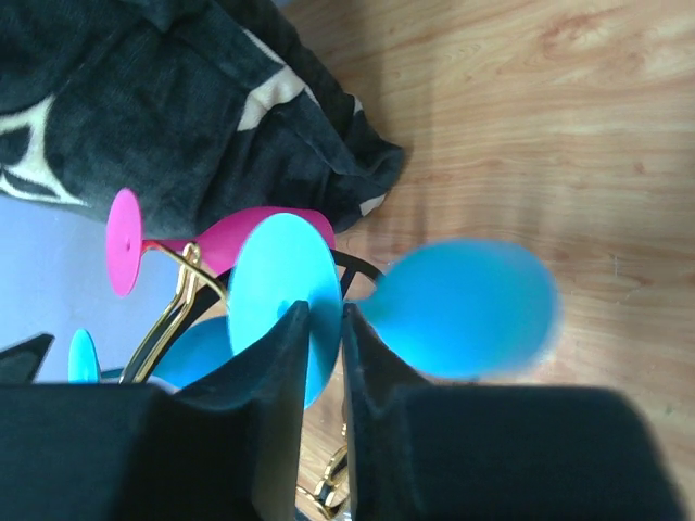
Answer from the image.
From where the picture was taken, the blue bowl near (460, 310) is about 194mm away.
The surface at (566, 37) sits 328mm from the camera.
In this photo, of the surface at (421, 424) and the surface at (425, 218), the more distant one is the surface at (425, 218).
The estimated depth of the surface at (646, 131) from the camera is 290mm.
Along the camera's viewing axis, the surface at (159, 203) is 388mm out.
The camera sees the surface at (231, 301) at a depth of 177mm.
